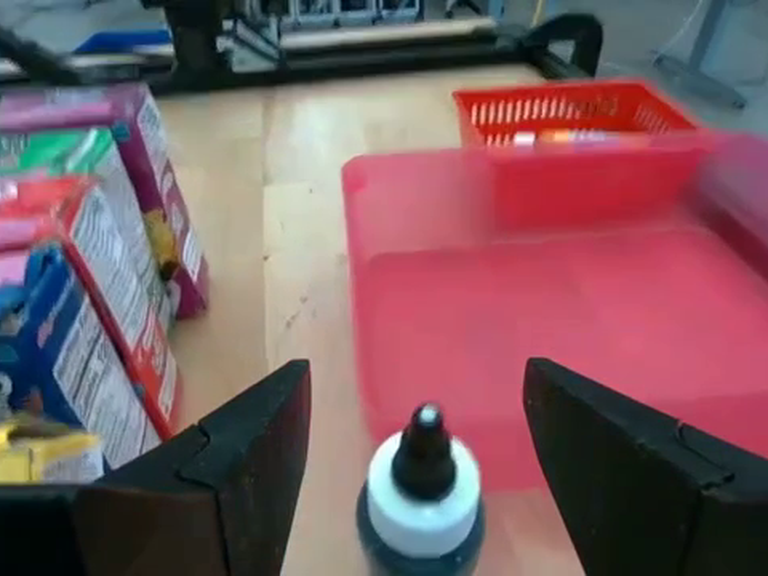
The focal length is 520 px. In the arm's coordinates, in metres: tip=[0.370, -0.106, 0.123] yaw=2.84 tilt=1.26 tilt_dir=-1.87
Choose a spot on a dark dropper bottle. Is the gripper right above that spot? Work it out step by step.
Dark dropper bottle: at (423, 495)
Where the gripper would land: (412, 432)
Gap right in the picture ≈ 0.002 m
Gap up in the picture ≈ -0.011 m
Picture right, in the arm's axes = (cos(yaw), sin(yaw)) = (cos(2.84), sin(2.84)) = (-0.955, 0.297)
Picture up, in the arm's axes = (-sin(yaw), cos(yaw)) = (-0.297, -0.955)
Move = gap right * picture right + gap up * picture up = 0.002 * (-0.955, 0.297) + (-0.011) * (-0.297, -0.955) = (0.001, 0.011) m
New position = tip + move = (0.370, -0.106) + (0.001, 0.011) = (0.371, -0.095) m
Distance to move = sqrt(0.001^2 + 0.011^2) = 0.011 m
Lined up (within 0.02 m)? 0.011 < 0.02, so yes
